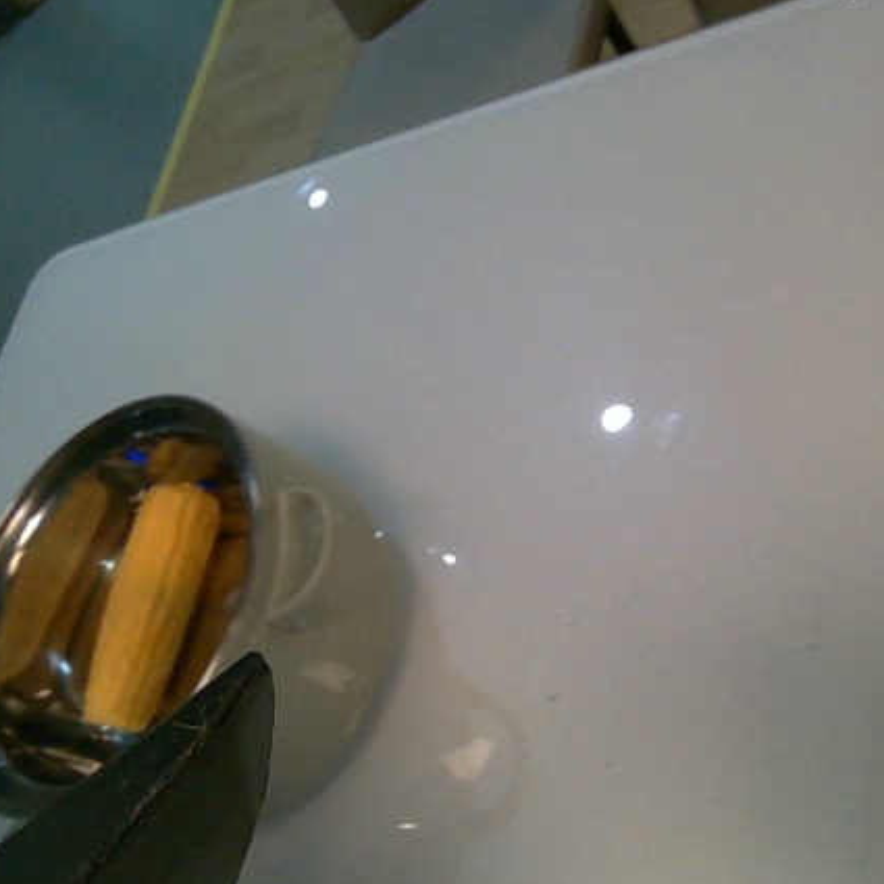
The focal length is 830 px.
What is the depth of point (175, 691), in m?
0.507
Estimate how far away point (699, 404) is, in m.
0.498
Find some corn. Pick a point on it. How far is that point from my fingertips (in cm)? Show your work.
Where the fingertips would meet: pixel (604, 688), depth ≈ 10.0 cm
Corn: pixel (157, 581), depth ≈ 49.3 cm
Forward = object depth - fingertip depth = 49.3 - 10.0 = 39.3 cm
Right of the fingertips ≈ -23.6 cm
Down from the fingertips ≈ 2.5 cm
Total distance = √(forward² + right² + down²) = √(39.3² + (-23.6)² + 2.5²) = 45.9 cm
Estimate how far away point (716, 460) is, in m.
0.475
